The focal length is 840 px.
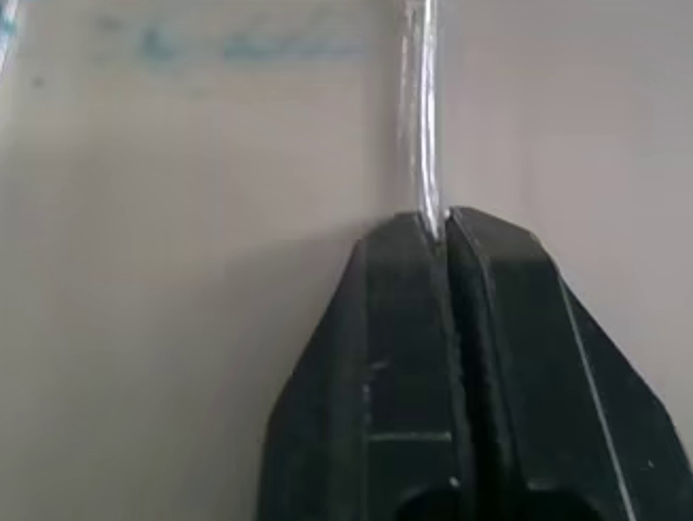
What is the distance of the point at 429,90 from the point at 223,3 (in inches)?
1.18

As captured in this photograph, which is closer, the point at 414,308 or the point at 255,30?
the point at 414,308

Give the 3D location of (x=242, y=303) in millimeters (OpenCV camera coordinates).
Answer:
(-12, 5, 97)

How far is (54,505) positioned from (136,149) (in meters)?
0.042

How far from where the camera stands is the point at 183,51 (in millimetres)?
108

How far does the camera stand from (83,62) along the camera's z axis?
107 millimetres

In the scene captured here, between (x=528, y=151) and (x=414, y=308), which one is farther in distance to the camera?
(x=528, y=151)

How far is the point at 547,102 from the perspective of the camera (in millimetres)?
109

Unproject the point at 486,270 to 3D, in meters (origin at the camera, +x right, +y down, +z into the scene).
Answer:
(0.013, 0.001, 0.076)

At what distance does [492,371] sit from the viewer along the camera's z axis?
0.214ft

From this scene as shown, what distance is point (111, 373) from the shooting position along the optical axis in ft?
0.306

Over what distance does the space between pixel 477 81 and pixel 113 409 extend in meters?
0.061

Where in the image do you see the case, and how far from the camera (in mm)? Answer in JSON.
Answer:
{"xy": [193, 121], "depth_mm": 105}

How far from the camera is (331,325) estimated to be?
0.242 ft

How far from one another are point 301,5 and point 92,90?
0.098ft

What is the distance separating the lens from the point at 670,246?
10.3 centimetres

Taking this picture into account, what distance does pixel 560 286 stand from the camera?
0.074 meters
